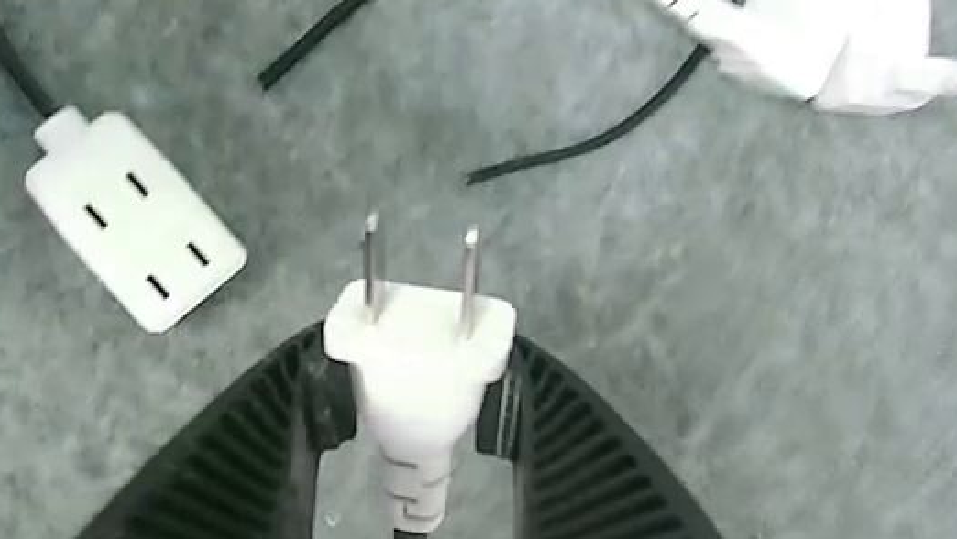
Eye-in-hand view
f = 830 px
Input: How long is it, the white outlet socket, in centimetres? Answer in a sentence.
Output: At full length, the white outlet socket measures close to 5.8 cm.
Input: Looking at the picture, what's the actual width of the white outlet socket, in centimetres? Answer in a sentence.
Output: The physical width of the white outlet socket comes out to 3.2 cm.
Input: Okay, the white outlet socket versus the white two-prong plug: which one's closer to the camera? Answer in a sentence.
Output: In the comparison between the white outlet socket and the white two-prong plug, the closer to the camera is the white two-prong plug.
